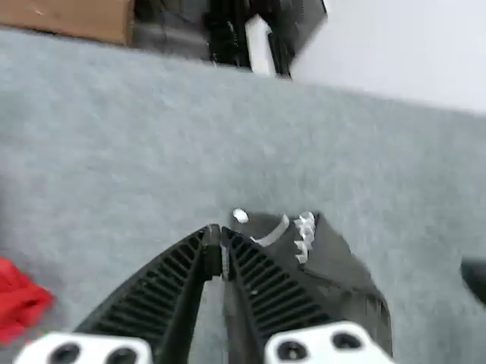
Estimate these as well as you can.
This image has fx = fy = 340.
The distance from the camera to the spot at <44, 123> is 366 millimetres.
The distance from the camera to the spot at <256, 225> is 372 millimetres.
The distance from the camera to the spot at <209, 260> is 121 millimetres.
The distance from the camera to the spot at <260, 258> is 111 millimetres.
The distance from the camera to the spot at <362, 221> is 418 millimetres.
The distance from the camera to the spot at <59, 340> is 73 millimetres.
